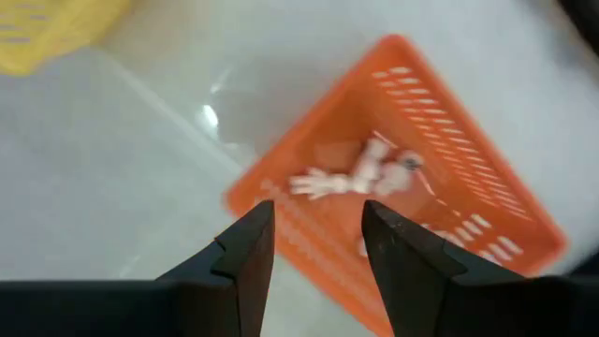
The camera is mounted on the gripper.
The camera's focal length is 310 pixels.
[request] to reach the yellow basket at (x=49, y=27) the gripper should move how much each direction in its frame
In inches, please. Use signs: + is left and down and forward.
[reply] [+4, -3, +2]
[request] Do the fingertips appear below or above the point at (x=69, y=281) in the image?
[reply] above
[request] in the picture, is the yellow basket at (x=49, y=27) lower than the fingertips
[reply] no
